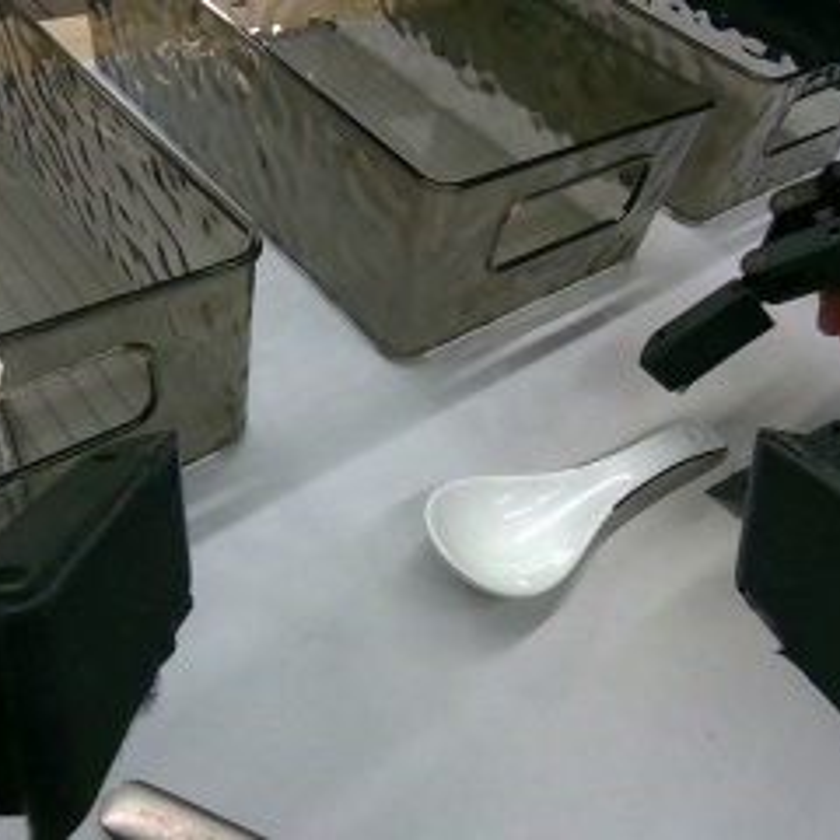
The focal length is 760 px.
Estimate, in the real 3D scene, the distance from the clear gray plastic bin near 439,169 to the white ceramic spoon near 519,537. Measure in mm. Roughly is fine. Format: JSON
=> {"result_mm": 210}
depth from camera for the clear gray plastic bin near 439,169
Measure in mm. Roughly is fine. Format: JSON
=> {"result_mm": 373}
